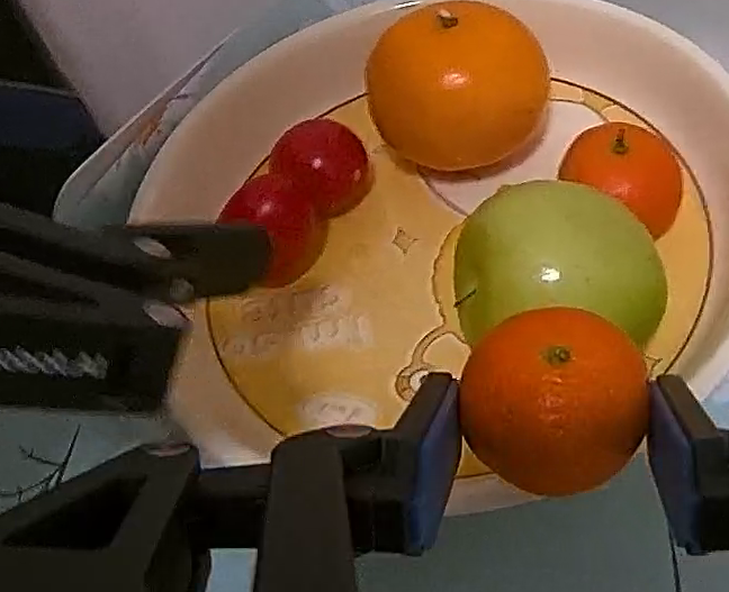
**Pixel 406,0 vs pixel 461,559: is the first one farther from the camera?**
yes

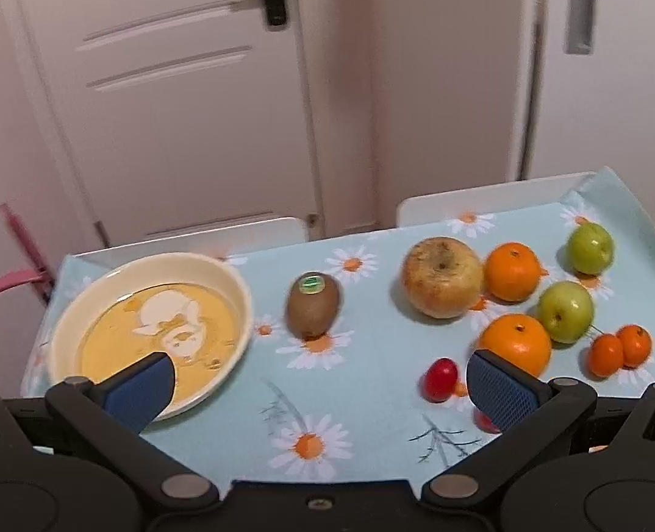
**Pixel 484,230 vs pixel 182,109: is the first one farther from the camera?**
no

